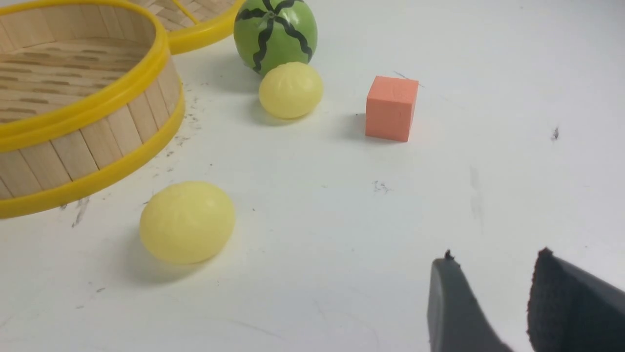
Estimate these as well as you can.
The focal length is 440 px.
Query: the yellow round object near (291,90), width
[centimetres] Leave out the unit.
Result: 5.2
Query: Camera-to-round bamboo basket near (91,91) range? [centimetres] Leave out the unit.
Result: 36.3
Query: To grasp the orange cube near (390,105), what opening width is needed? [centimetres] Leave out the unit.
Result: 3.4
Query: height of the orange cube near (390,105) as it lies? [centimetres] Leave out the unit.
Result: 3.8
